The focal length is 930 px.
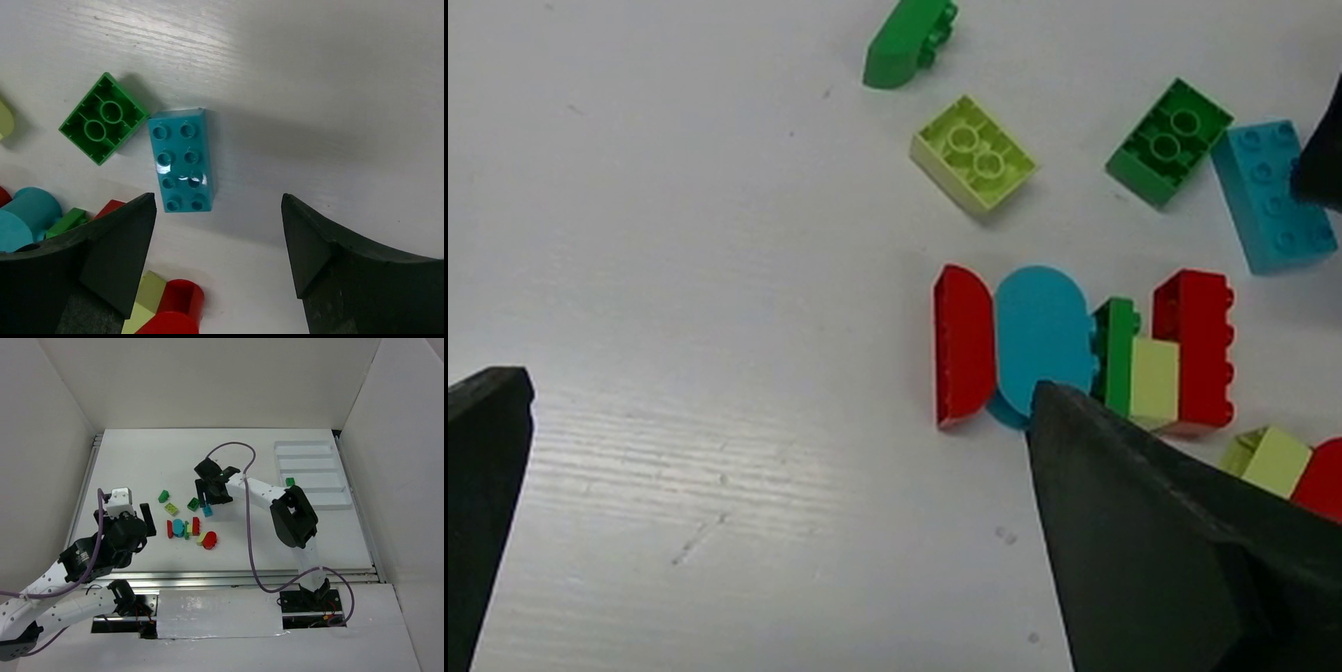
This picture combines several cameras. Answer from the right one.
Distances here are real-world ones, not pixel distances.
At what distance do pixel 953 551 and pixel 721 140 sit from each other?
0.676ft

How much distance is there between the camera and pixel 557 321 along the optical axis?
0.384 m

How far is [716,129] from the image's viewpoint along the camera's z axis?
41.3 centimetres

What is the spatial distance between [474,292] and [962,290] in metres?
0.209

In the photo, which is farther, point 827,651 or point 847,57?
point 847,57

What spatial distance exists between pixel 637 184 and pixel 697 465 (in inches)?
5.08

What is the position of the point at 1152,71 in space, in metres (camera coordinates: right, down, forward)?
(0.122, -0.126, 0.444)

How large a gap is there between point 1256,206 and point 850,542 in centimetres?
22.6

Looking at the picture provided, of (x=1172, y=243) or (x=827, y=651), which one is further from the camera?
(x=1172, y=243)

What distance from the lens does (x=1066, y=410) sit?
132mm

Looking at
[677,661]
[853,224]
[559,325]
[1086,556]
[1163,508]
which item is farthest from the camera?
[853,224]

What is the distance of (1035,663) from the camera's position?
1.224 feet

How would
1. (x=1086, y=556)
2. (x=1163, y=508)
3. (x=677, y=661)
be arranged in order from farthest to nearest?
(x=677, y=661), (x=1086, y=556), (x=1163, y=508)

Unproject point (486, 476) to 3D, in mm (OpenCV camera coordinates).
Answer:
(-59, 20, 128)

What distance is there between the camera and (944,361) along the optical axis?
38.0 cm

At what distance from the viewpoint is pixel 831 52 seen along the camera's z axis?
0.429m

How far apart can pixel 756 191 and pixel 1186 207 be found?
195 millimetres

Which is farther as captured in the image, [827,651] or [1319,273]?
[1319,273]

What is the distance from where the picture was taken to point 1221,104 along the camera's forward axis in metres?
0.444

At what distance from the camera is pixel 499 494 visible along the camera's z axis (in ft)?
0.441

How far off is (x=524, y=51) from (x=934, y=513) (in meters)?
0.282

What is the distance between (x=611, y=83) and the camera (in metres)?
0.414

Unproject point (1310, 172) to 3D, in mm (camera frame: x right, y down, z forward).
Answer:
(159, -63, 367)
